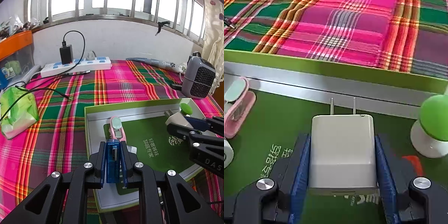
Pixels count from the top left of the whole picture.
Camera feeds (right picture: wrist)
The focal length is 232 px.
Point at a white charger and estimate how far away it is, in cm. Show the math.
Location: (343, 153)
Edge pixels: (311, 146), (374, 146)
Span in pixels = 374 − 311 = 63 px
Physical span ≈ 3.0 cm
Depth = focal length × physical span / span in pixels = 232 × 3.0 / 63 = 11.0 cm
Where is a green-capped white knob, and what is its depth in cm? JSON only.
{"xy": [439, 126], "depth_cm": 12.8}
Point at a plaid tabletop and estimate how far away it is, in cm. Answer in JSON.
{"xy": [353, 18], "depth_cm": 24.3}
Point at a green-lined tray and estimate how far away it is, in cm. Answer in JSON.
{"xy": [326, 70], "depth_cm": 16.8}
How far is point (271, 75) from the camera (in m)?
0.19
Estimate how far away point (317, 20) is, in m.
0.25
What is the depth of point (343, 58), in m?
0.21
